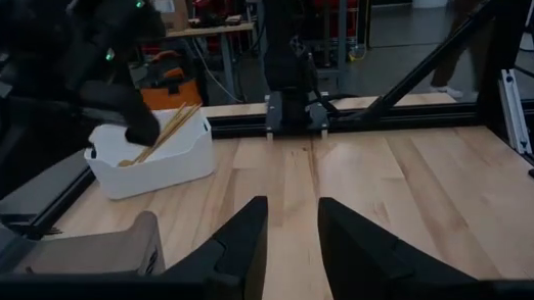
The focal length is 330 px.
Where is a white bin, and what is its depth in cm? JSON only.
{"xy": [180, 163], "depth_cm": 52.7}
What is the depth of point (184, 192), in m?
0.529
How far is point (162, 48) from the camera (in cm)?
304.6
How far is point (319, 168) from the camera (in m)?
0.551
